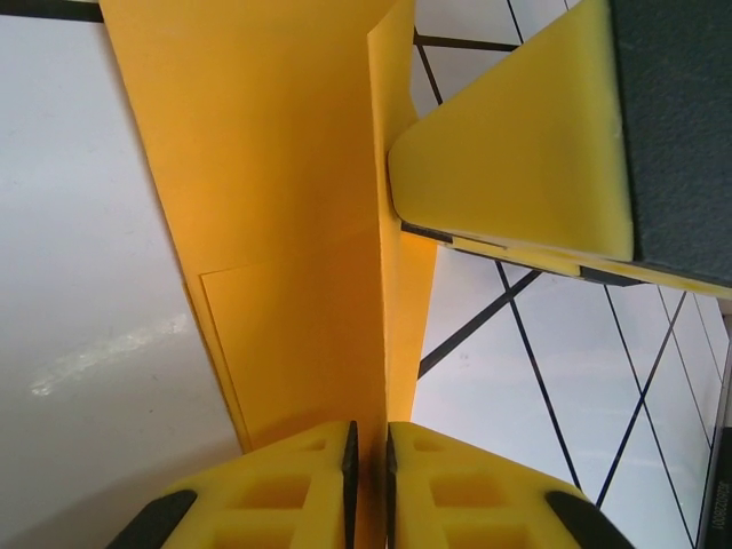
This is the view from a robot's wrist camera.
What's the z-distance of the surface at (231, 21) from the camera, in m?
0.105 m
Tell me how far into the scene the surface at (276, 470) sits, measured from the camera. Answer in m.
0.071 m
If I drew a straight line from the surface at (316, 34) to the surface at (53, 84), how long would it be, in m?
0.067 m
